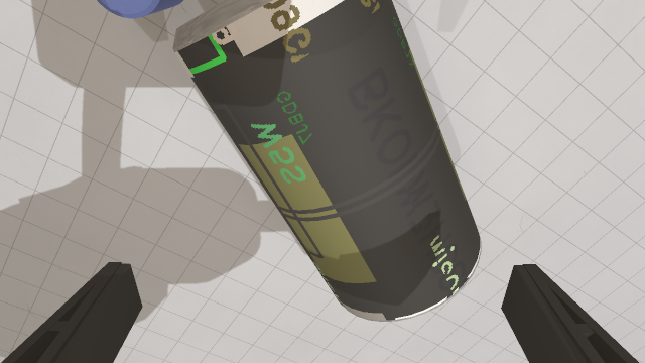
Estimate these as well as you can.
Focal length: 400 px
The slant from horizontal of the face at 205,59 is 38°.
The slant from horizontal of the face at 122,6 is 1°.
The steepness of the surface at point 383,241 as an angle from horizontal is 1°.
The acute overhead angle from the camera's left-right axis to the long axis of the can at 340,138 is 64°.
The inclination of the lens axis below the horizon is 62°.
